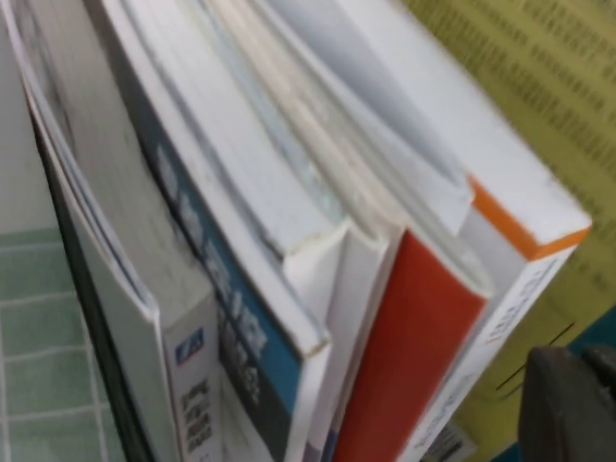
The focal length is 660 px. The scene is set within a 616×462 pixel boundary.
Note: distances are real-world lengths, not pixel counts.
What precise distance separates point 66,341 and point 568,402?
15.89 inches

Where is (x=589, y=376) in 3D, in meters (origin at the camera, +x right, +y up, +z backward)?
(0.042, -0.022, -0.098)

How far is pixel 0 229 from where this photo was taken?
0.477 metres

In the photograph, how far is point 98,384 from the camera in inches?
16.77

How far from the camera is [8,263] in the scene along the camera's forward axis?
0.472 m

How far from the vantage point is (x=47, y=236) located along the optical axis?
19.37 inches

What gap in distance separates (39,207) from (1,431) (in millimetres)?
156

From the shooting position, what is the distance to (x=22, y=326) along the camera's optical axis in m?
0.444

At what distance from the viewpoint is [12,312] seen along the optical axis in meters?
0.449

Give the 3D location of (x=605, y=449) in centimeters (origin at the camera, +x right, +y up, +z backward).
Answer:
(3.6, -2.6, -7.9)

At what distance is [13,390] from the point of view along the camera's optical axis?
0.413 meters

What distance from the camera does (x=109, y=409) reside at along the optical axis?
416 millimetres

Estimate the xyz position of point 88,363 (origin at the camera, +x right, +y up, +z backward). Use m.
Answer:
(-0.141, -0.086, -0.435)

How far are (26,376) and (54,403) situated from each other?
27 mm

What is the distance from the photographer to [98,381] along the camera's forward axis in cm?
42.8
